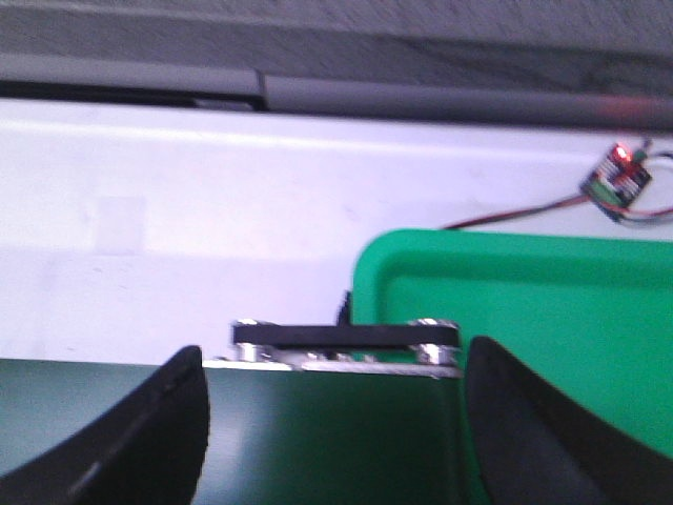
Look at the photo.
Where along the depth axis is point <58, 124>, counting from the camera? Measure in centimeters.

Estimated at 35 centimeters.

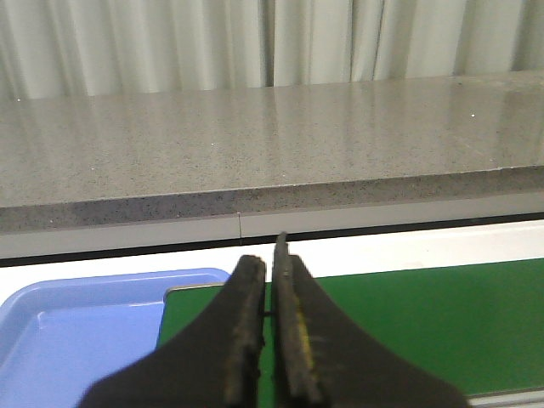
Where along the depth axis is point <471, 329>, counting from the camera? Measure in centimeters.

Estimated at 36 centimeters.

